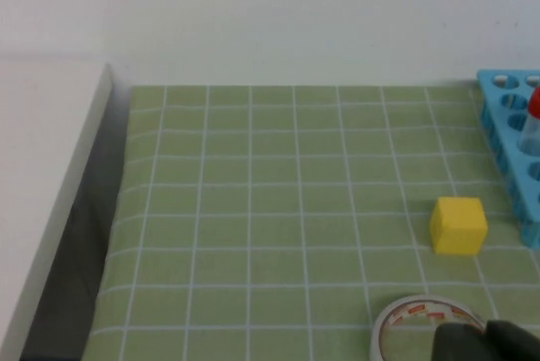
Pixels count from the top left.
Jaw opening for the yellow cube seen at (x=458, y=221)? -> 1.9 inches
